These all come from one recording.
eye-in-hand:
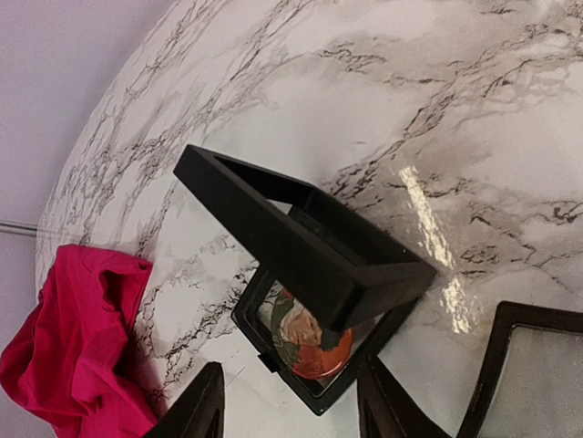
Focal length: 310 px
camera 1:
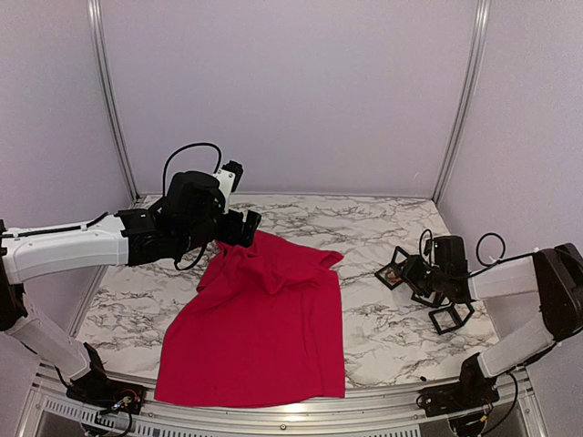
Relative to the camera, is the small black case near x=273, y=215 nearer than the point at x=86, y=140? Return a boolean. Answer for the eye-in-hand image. True
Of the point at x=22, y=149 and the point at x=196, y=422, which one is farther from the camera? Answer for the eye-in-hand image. point at x=22, y=149
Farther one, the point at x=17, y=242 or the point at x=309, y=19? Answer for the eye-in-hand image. point at x=17, y=242
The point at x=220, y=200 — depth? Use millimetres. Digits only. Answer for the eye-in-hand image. 76
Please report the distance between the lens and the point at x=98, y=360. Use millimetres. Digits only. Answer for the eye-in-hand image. 199
